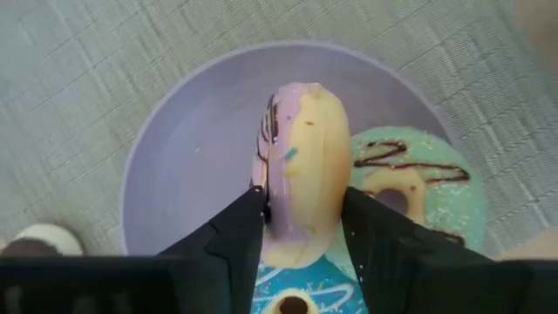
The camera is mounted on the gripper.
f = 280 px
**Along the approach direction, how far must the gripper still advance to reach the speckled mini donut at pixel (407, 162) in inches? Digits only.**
1.2

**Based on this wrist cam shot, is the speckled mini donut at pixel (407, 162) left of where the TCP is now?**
No

